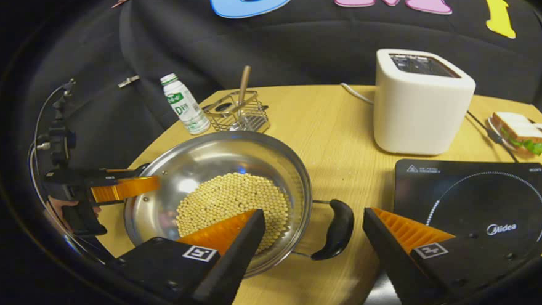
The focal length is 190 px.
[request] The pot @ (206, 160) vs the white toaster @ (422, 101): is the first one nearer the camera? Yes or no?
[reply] No.
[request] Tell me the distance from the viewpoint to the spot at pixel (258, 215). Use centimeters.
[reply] Roughly 13.9 cm.
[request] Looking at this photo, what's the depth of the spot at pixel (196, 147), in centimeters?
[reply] Roughly 28.2 cm.
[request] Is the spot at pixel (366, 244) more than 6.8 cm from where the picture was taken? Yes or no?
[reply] Yes.
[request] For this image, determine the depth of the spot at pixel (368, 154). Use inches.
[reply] Roughly 10.5 in.
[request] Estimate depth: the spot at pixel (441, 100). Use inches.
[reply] Roughly 5.4 in.
